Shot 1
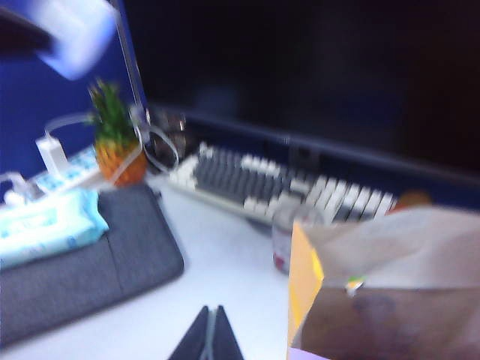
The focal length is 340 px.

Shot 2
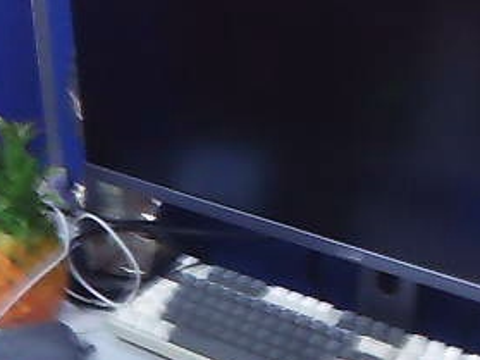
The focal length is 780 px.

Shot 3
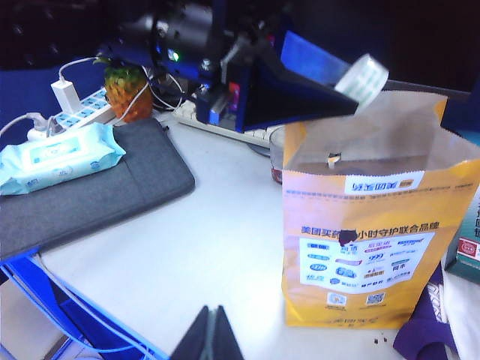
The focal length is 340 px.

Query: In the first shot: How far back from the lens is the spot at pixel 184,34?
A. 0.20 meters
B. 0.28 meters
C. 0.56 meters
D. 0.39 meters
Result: C
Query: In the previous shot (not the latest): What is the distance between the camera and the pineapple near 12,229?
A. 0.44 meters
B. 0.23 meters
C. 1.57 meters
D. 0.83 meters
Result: D
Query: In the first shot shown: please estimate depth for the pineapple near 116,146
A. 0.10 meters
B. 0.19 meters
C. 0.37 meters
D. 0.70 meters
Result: D
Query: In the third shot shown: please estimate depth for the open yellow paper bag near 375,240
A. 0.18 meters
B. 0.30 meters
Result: B
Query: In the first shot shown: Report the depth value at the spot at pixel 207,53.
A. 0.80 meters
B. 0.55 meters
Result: B
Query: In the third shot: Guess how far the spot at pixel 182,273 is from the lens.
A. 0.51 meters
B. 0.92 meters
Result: A
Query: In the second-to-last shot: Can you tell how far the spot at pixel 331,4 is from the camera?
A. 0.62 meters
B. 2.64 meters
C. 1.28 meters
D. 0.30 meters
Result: A
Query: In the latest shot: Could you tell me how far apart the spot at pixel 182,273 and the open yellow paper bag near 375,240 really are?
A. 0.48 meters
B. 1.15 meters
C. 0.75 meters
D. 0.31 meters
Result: D
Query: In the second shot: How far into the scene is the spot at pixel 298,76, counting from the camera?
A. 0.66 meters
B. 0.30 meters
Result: A
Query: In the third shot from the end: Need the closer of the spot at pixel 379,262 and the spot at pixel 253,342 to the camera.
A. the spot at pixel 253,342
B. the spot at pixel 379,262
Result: B
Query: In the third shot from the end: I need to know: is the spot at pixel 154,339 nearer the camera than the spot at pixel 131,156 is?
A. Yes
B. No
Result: A
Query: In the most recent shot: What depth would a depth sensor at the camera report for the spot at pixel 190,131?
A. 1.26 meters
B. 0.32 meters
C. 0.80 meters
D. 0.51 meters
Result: C
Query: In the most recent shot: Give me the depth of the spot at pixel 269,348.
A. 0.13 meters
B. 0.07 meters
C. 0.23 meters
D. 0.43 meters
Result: D
